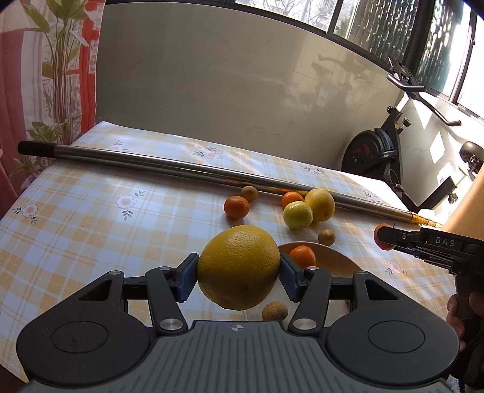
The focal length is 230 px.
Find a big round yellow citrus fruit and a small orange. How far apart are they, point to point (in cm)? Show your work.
Big round yellow citrus fruit: pixel (237, 272), depth ~ 12.1 cm
Small orange: pixel (236, 206), depth ~ 32.9 cm
Difference across the image ~ 3.4 cm
Depth difference = 32.9 - 12.1 = 20.8 cm
Distance = sqrt(difference across the image**2 + depth difference**2) = sqrt(3.4**2 + 20.8**2) = 21.1 cm
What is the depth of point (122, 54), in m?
1.089
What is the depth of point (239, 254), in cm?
12.5
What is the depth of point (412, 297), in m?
0.289
